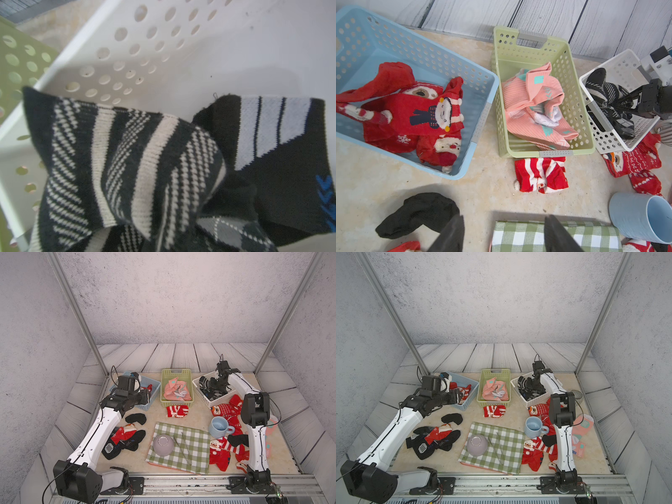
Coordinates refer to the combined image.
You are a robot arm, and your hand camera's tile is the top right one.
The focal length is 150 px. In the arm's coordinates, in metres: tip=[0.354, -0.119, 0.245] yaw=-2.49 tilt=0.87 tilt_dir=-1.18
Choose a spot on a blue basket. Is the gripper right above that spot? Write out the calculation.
Blue basket: at (428, 49)
Where the gripper would land: (467, 202)
Offset right in the image ≈ -0.103 m
Offset up in the image ≈ 0.271 m
Image right, in the arm's axes = (cos(yaw), sin(yaw)) = (cos(-2.49), sin(-2.49)) = (-0.795, -0.606)
Image up, in the arm's axes = (-sin(yaw), cos(yaw)) = (0.606, -0.795)
Move = offset right × image right + offset up × image up = -0.103 × (-0.795, -0.606) + 0.271 × (0.606, -0.795) = (0.246, -0.153) m
Goal = tip + move = (0.354, -0.119) + (0.246, -0.153) = (0.600, -0.272) m
Distance to move = √(0.246² + (-0.153)²) = 0.290 m
Lined up (within 0.02 m)? 0.290 ≥ 0.02, so no
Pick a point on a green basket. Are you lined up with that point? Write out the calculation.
Green basket: at (570, 89)
Where the gripper would land: (467, 202)
Offset right in the image ≈ 0.239 m
Offset up in the image ≈ 0.253 m
Image right, in the arm's axes = (cos(yaw), sin(yaw)) = (cos(-2.49), sin(-2.49)) = (-0.795, -0.606)
Image up, in the arm's axes = (-sin(yaw), cos(yaw)) = (0.606, -0.795)
Move = offset right × image right + offset up × image up = 0.239 × (-0.795, -0.606) + 0.253 × (0.606, -0.795) = (-0.037, -0.346) m
Goal = tip + move = (0.354, -0.119) + (-0.037, -0.346) = (0.317, -0.465) m
Distance to move = √((-0.037)² + (-0.346)²) = 0.348 m
Lined up (within 0.02 m)? 0.348 ≥ 0.02, so no
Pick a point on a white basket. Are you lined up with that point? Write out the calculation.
White basket: at (615, 140)
Where the gripper would land: (467, 202)
Offset right in the image ≈ 0.342 m
Offset up in the image ≈ 0.130 m
Image right, in the arm's axes = (cos(yaw), sin(yaw)) = (cos(-2.49), sin(-2.49)) = (-0.795, -0.606)
Image up, in the arm's axes = (-sin(yaw), cos(yaw)) = (0.606, -0.795)
Move = offset right × image right + offset up × image up = 0.342 × (-0.795, -0.606) + 0.130 × (0.606, -0.795) = (-0.193, -0.311) m
Goal = tip + move = (0.354, -0.119) + (-0.193, -0.311) = (0.161, -0.430) m
Distance to move = √((-0.193)² + (-0.311)²) = 0.366 m
Lined up (within 0.02 m)? 0.366 ≥ 0.02, so no
